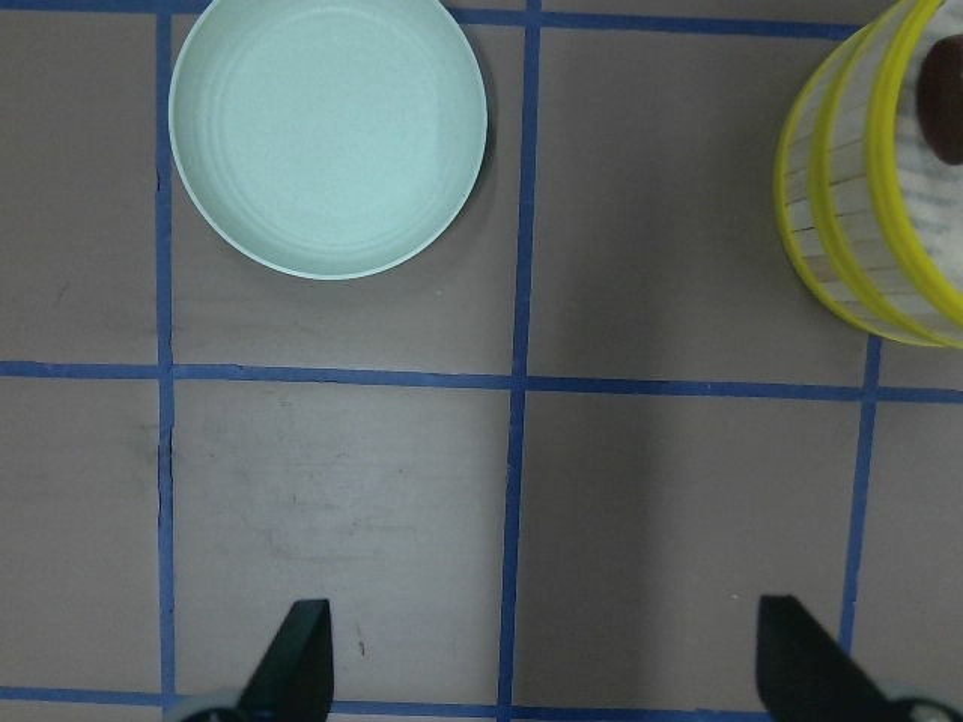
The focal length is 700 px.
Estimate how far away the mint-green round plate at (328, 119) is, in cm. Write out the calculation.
True size: about 19.8 cm
Opposite edges: (172, 139), (485, 139)
Apparent size = 485 - 172 = 313 px
Depth = focal length * true size / apparent size = 700 * 19.8 / 313 = 44.3 cm
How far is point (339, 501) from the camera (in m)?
0.48
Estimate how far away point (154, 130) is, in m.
0.46
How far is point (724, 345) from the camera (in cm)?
47.4
